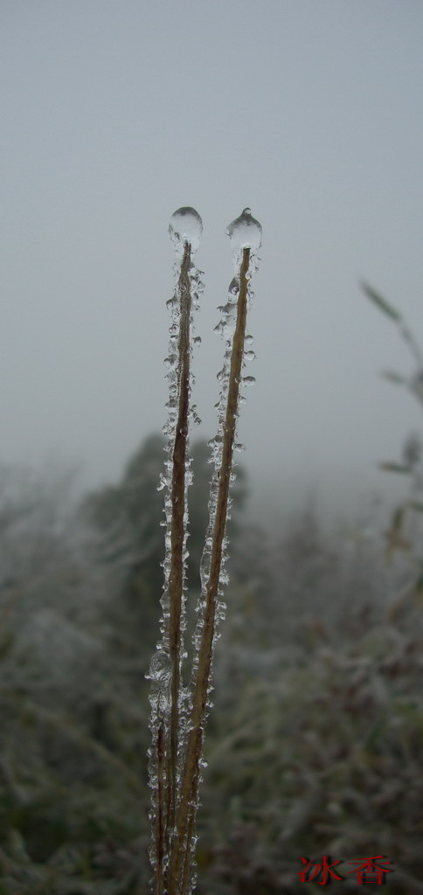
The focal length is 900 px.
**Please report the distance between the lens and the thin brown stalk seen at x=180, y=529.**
11.2 cm

